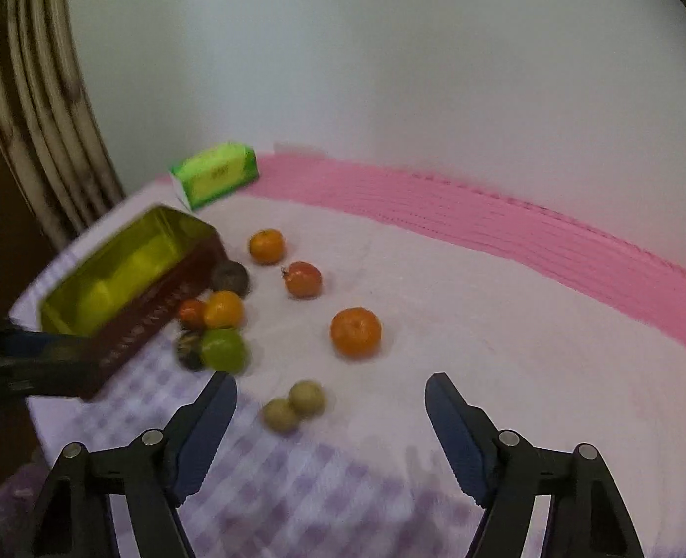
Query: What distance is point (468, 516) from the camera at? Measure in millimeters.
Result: 133 mm
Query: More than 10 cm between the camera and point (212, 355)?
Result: Yes
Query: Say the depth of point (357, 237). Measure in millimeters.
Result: 341 mm
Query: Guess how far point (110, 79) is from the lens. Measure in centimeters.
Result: 60.4 cm
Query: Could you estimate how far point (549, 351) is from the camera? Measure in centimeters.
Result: 21.2 cm
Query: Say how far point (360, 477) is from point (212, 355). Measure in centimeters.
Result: 13.3 cm
